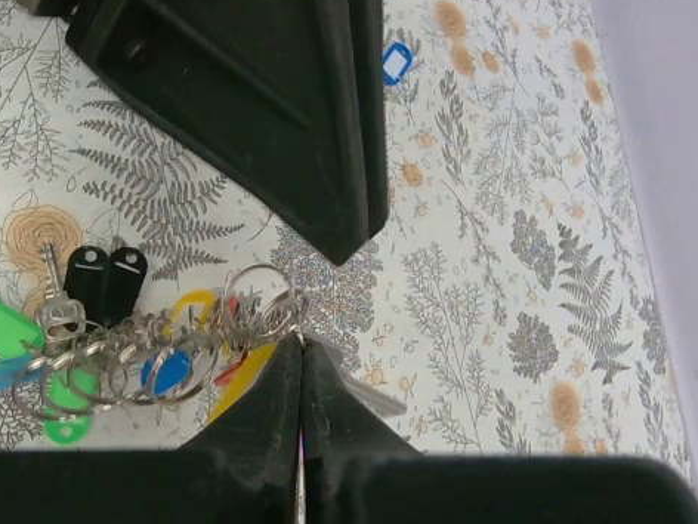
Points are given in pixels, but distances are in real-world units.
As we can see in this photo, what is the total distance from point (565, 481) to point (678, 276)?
2.281ft

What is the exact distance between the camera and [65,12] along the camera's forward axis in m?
0.130

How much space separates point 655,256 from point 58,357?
604mm

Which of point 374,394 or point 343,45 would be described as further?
point 374,394

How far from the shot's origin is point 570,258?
21.96 inches

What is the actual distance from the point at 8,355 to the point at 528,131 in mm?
481

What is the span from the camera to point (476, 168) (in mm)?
513

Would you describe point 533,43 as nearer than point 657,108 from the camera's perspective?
Yes

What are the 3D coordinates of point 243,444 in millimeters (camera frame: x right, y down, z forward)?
(-15, 26, 80)

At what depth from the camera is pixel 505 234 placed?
20.18 inches

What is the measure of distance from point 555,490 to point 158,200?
335 mm

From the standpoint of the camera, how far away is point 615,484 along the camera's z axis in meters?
0.034

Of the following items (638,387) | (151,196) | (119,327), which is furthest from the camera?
(638,387)

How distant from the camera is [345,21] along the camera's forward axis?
0.425 feet

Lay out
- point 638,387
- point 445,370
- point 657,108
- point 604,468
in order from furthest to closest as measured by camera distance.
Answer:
point 657,108
point 638,387
point 445,370
point 604,468

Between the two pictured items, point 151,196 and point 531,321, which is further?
point 531,321

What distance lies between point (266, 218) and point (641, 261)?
438 mm

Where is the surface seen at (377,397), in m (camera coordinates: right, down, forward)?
(0.019, 0.093, 0.397)

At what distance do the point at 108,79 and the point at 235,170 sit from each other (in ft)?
0.120

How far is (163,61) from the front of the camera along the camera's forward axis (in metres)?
0.140

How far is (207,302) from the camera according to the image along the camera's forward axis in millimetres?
342

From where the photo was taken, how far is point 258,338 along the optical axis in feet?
1.167

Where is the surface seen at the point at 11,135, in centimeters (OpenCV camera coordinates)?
(-18.3, -6.9, 30.1)
